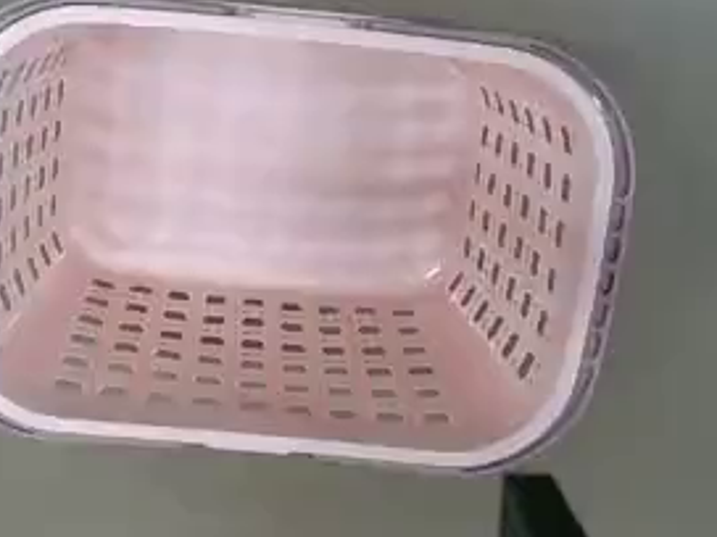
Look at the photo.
Can you tell me whether the spot at (662, 504) or the spot at (167, 156) is closer to the camera? spot at (167, 156)
Less than 24 cm from the camera: is that where the spot at (383, 377) is? Reply YES or NO. NO
Compare the depth of the spot at (604, 317) and the spot at (264, 317). Which is farther? spot at (264, 317)
Distance from the spot at (167, 156) to the spot at (264, 317) in cm? 11.0
what is distance of the spot at (452, 317) to the camera
In cm, please. 59.3
From the spot at (75, 125), how far is the spot at (452, 317) in cm? 24.1
How far off is the spot at (75, 125) from whoever took this picture in cm? 57.2
Using depth, how far is the spot at (662, 504) from the spot at (604, 317) in cm? 28.8
